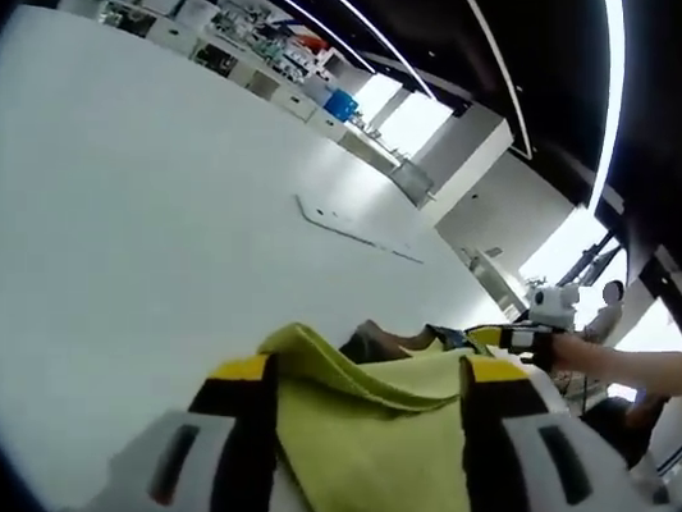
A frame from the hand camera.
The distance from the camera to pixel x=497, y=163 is 15.1 feet.
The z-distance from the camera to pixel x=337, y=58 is 13.6 feet.
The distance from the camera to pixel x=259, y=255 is 0.7 feet.
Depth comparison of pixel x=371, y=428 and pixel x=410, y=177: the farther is pixel x=410, y=177.
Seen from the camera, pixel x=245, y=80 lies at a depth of 11.6 feet.
